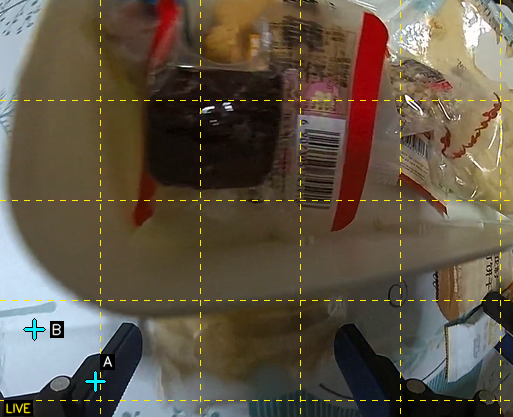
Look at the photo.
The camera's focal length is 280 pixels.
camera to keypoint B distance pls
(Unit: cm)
approximately 7.8 cm
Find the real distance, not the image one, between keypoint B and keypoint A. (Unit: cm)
approximately 4.5 cm
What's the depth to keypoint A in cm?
approximately 6.0 cm
